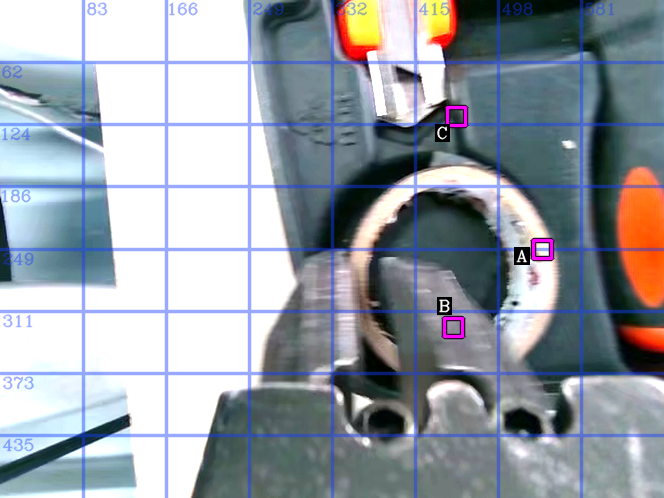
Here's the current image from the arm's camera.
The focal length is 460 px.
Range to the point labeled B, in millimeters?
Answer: 71
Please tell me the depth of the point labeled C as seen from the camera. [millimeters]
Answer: 117
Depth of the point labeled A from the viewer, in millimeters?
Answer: 108
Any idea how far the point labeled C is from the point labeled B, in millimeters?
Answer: 66
